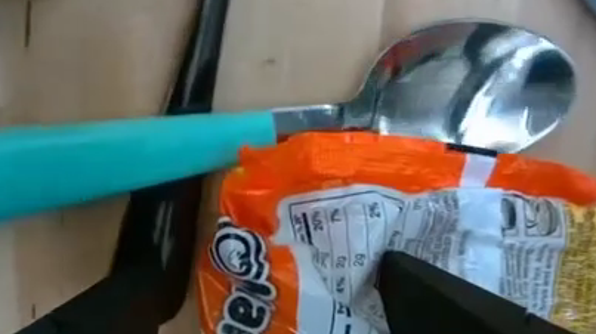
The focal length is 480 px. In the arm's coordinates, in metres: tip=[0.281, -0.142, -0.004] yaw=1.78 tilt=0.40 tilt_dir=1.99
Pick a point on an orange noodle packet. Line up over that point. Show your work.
Orange noodle packet: pixel (343, 324)
Going straight down, the gripper lands at: (273, 270)
Gap right in the image ≈ 0.006 m
Gap up in the image ≈ -0.005 m
Image right, in the arm's axes = (cos(yaw), sin(yaw)) = (cos(1.78), sin(1.78)) = (-0.208, 0.978)
Image up, in the arm's axes = (-sin(yaw), cos(yaw)) = (-0.978, -0.208)
Move = gap right · image right + gap up · image up = 0.006 · (-0.208, 0.978) + (-0.005) · (-0.978, -0.208) = (0.004, 0.007) m
Target = tip + move = (0.281, -0.142) + (0.004, 0.007) = (0.285, -0.135) m
Distance to move = √(0.004² + 0.007²) = 0.008 m
Lined up already (within 0.02 m)? 0.008 < 0.02, so yes
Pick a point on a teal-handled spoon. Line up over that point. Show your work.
Teal-handled spoon: pixel (18, 176)
Going straight down, the gripper lands at: (273, 270)
Gap right in the image ≈ -0.050 m
Gap up in the image ≈ 0.027 m
Image right, in the arm's axes = (cos(yaw), sin(yaw)) = (cos(1.78), sin(1.78)) = (-0.208, 0.978)
Image up, in the arm's axes = (-sin(yaw), cos(yaw)) = (-0.978, -0.208)
Move = gap right · image right + gap up · image up = -0.050 · (-0.208, 0.978) + 0.027 · (-0.978, -0.208) = (-0.016, -0.055) m
Target = tip + move = (0.281, -0.142) + (-0.016, -0.055) = (0.265, -0.197) m
Distance to move = √((-0.016)² + (-0.055)²) = 0.057 m
Lined up already (within 0.02 m)? 0.057 ≥ 0.02, so no
